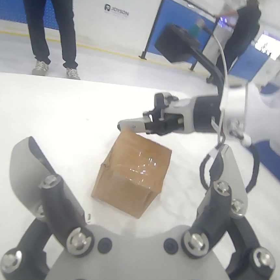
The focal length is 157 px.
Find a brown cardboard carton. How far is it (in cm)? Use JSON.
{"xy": [132, 174], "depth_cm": 17.9}
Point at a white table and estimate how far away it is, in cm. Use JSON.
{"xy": [2, 113], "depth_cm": 27.5}
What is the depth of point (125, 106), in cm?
43.9
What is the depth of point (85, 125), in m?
0.328
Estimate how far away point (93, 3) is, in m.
2.244
